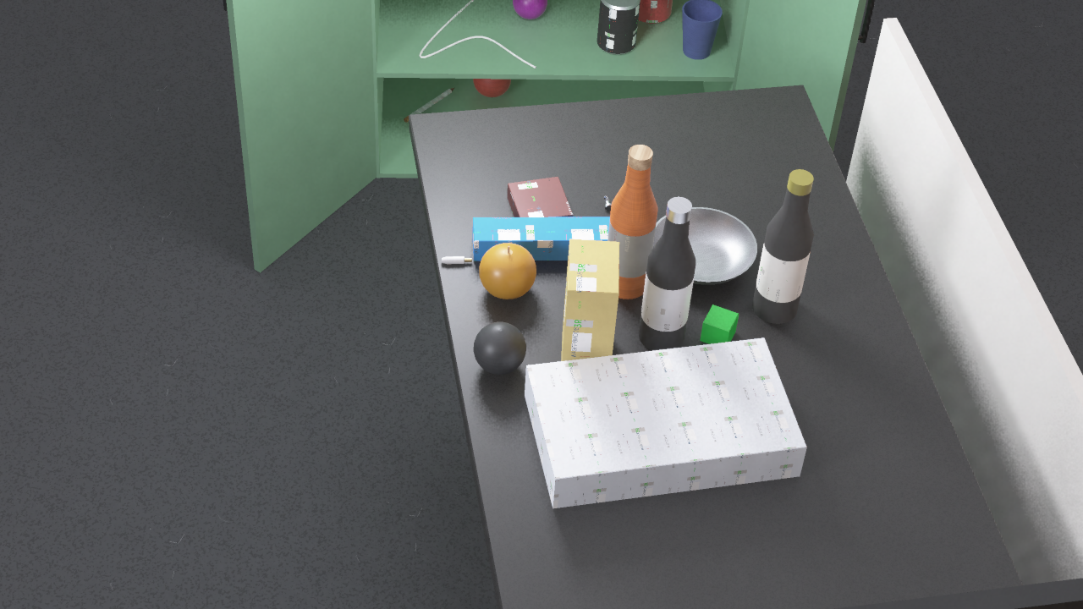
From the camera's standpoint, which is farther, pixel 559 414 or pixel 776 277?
pixel 776 277

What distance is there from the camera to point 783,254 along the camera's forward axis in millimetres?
2176

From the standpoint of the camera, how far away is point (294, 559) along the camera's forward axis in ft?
8.965

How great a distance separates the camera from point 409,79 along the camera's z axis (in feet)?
11.717

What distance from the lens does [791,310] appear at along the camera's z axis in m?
2.256

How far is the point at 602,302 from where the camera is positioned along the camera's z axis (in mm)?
2070

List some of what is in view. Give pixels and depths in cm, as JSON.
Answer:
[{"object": "bottle", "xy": [785, 254], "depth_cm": 217.5}, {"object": "bowl", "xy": [717, 245], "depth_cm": 235.9}]

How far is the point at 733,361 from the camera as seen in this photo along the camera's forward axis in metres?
2.138

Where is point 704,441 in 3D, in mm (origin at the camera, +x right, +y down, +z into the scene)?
(194, 163, 2045)

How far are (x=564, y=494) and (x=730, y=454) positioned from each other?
202 millimetres

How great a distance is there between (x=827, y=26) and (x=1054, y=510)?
1.005 meters

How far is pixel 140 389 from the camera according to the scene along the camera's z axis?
9.725 ft

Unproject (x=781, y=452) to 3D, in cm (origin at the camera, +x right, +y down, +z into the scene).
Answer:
(28.5, 17.6, 204.6)

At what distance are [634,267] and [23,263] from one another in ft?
4.638

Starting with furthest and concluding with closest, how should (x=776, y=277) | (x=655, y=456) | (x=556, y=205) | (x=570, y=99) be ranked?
(x=570, y=99)
(x=556, y=205)
(x=776, y=277)
(x=655, y=456)

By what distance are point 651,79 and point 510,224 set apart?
98.6 centimetres

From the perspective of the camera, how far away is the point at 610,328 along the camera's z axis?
210.2cm

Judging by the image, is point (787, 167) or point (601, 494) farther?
point (787, 167)
